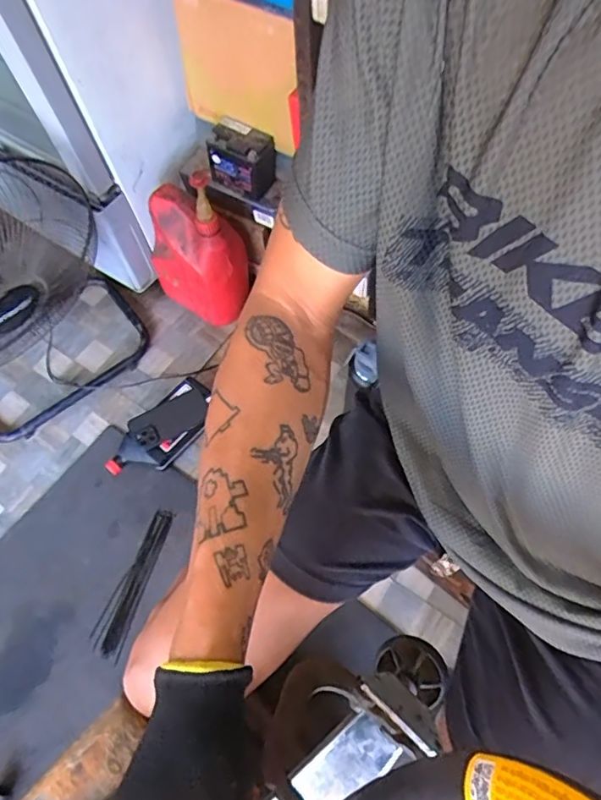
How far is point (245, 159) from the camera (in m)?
0.974
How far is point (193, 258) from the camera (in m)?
1.047
